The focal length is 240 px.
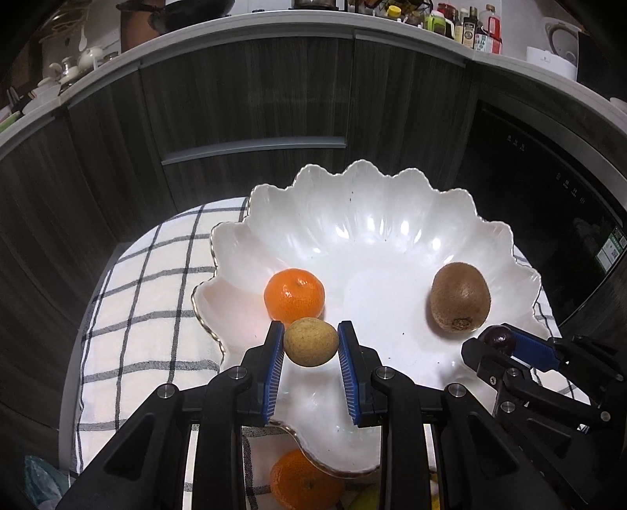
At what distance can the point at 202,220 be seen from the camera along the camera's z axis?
11.79 inches

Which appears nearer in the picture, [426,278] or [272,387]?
[272,387]

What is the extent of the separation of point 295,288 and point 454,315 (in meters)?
0.126

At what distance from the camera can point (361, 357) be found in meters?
0.085

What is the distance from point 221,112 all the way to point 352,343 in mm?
701

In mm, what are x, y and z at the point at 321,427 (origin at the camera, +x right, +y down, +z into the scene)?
(6, 95, 120)

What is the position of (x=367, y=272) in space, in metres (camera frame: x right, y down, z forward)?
(0.056, 0.006, 0.236)

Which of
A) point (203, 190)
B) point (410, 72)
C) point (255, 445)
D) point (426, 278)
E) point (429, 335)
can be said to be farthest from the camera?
point (203, 190)

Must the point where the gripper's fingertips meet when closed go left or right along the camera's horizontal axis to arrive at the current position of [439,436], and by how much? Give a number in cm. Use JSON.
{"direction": "right", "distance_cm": 4.1}

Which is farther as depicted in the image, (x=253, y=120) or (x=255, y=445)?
(x=253, y=120)

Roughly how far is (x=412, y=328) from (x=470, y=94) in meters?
0.785

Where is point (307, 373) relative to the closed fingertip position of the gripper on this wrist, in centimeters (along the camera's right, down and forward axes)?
(-0.2, 4.4, 3.5)

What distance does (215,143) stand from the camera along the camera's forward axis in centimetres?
61.6

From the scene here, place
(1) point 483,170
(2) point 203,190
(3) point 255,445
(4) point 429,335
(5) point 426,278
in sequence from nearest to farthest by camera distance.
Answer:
(3) point 255,445 < (4) point 429,335 < (5) point 426,278 < (1) point 483,170 < (2) point 203,190

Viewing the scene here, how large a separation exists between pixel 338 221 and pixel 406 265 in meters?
0.089

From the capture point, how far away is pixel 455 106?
53.3cm

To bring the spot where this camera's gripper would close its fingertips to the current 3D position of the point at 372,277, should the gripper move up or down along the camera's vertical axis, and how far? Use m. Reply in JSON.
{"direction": "up", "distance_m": 0.024}

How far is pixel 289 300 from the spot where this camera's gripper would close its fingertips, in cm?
4.5

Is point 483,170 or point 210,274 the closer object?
point 210,274

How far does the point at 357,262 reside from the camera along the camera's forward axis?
244 millimetres

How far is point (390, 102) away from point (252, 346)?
2.333 ft

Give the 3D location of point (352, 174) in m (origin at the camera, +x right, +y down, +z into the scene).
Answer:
(0.048, -0.105, 0.258)

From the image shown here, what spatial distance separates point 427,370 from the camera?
0.167 metres

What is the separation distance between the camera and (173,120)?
53.0 centimetres

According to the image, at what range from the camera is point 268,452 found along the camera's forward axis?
0.434 feet

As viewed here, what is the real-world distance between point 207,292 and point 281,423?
0.307ft

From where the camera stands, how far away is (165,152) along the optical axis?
60.3 centimetres
